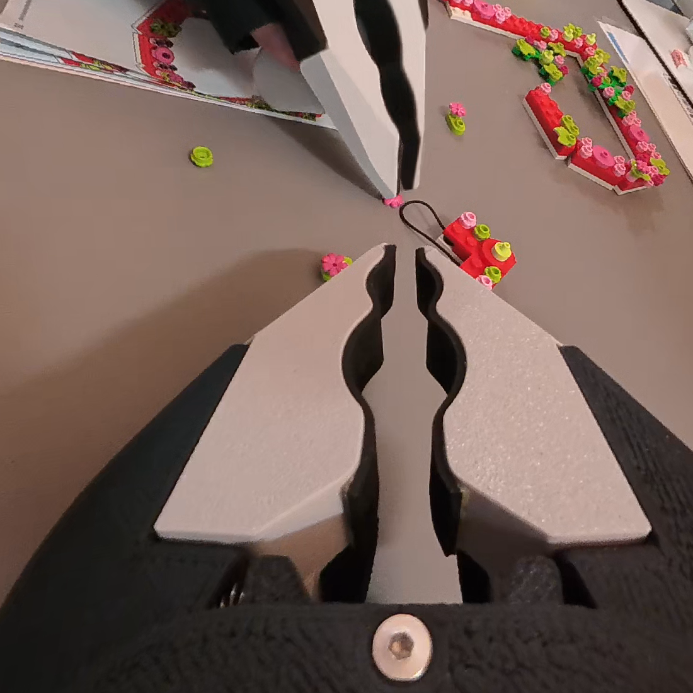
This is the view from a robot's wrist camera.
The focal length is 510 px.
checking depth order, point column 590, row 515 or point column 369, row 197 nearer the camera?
point column 590, row 515

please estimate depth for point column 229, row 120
approx. 20.9 centimeters

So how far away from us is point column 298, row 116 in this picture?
approx. 22.3 centimeters

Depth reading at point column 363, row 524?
approx. 15.3 centimeters

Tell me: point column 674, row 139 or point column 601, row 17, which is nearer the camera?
point column 674, row 139

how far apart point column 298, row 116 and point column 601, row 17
approx. 36.9 centimeters

